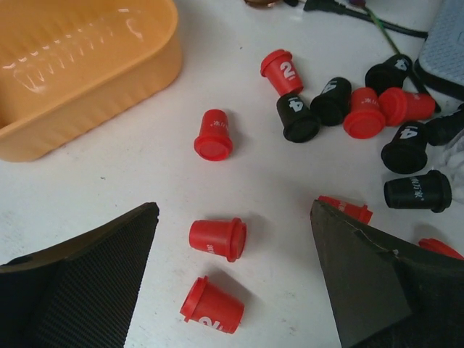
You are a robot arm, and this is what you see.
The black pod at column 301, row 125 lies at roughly 26 cm from the camera.
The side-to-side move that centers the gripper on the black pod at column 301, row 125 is 7 cm to the right.
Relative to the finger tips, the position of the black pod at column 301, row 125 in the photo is higher.
